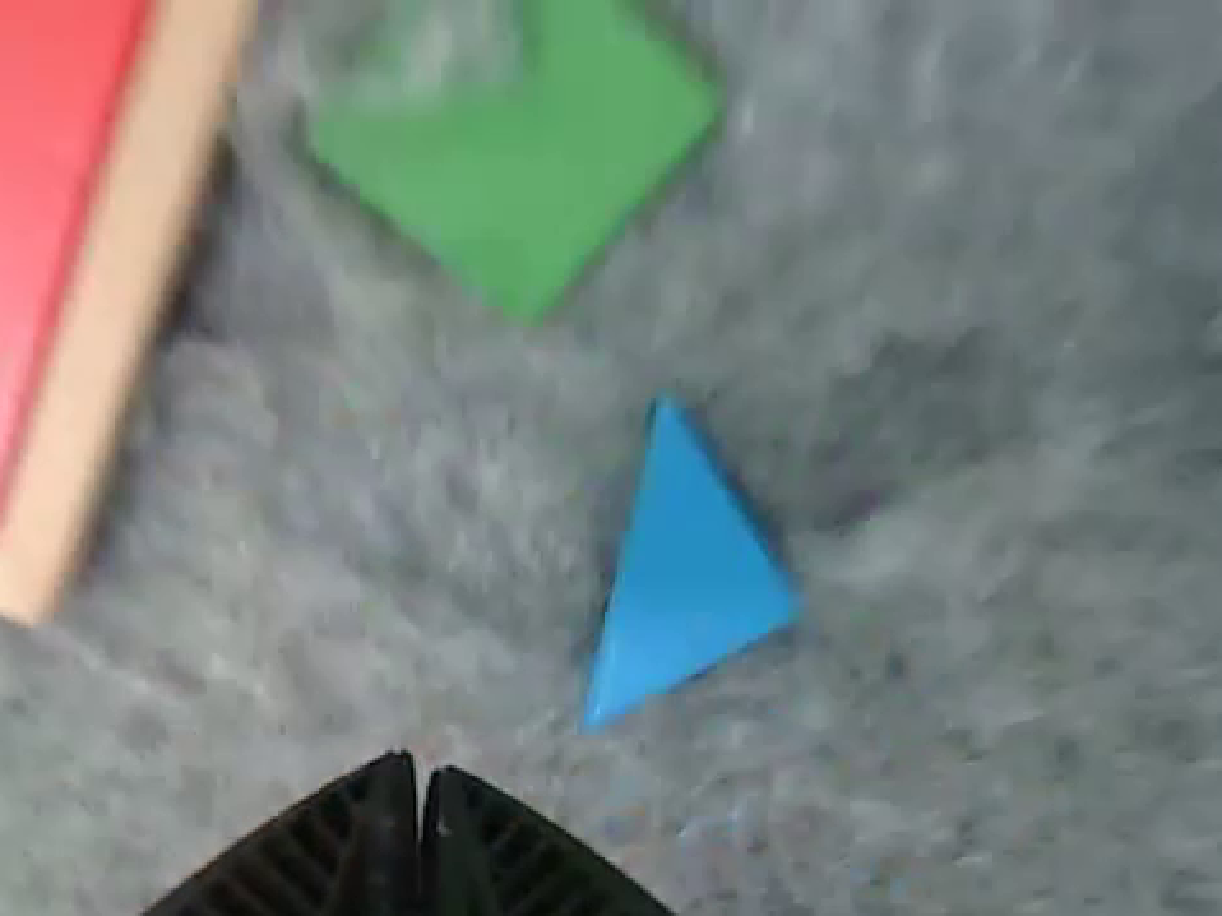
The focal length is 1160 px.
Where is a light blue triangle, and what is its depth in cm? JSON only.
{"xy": [687, 575], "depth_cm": 15.0}
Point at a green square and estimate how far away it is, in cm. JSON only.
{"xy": [519, 133], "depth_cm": 13.4}
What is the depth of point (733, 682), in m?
0.17
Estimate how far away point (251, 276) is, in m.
0.15
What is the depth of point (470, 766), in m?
0.17
